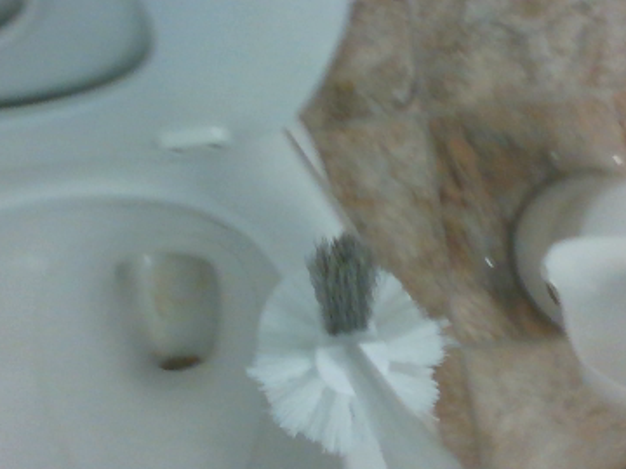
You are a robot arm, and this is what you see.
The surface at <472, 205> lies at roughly 81.1 cm from the camera.
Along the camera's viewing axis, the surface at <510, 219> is 81.1 cm out.
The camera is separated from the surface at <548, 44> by 81.3 cm.
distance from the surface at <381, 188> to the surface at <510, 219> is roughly 10.0 cm
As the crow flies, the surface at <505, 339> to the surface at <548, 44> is 22.8 cm.
